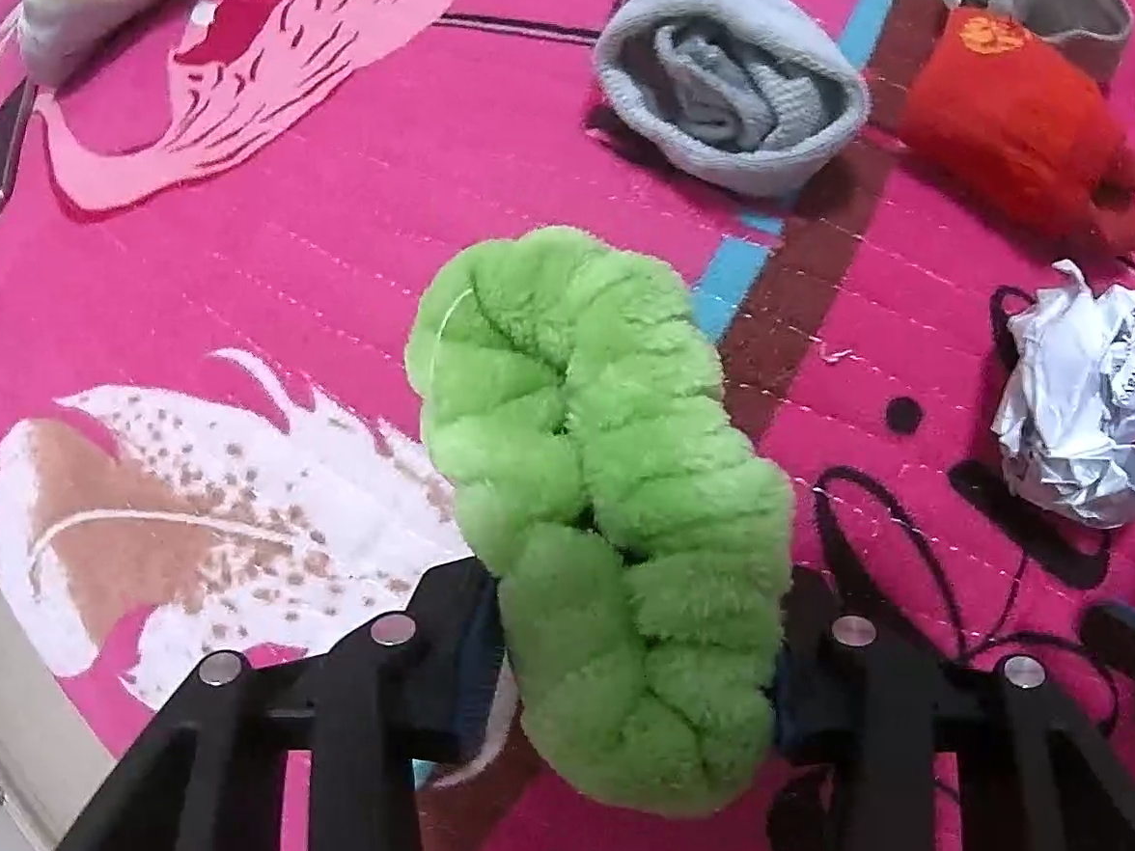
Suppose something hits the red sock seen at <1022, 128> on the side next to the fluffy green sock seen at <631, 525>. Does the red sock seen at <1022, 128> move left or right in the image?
right

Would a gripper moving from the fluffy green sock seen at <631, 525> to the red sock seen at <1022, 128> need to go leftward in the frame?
no

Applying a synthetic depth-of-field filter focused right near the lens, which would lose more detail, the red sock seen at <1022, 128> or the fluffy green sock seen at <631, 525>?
the red sock

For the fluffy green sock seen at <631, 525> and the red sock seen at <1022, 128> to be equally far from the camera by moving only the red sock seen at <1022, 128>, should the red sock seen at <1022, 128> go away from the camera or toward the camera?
toward the camera

